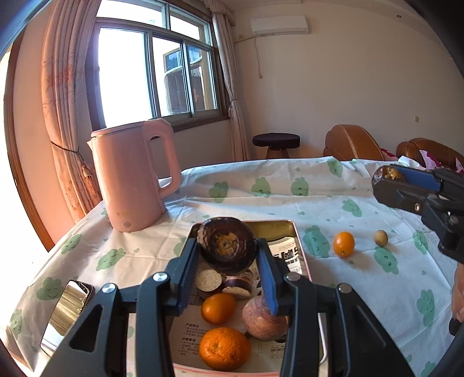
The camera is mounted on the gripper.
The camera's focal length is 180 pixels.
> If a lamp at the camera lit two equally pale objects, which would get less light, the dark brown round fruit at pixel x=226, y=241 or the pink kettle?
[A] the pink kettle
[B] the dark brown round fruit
A
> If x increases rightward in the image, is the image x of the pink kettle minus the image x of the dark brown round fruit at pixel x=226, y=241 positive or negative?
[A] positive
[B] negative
B
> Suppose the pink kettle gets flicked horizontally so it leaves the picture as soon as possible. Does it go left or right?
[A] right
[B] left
B
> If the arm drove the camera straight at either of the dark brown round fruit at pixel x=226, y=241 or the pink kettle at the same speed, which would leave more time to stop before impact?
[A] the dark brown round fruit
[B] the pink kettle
B
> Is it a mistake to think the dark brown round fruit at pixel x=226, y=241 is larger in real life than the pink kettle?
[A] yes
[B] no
A
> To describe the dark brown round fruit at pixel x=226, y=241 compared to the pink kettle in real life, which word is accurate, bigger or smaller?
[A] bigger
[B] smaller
B
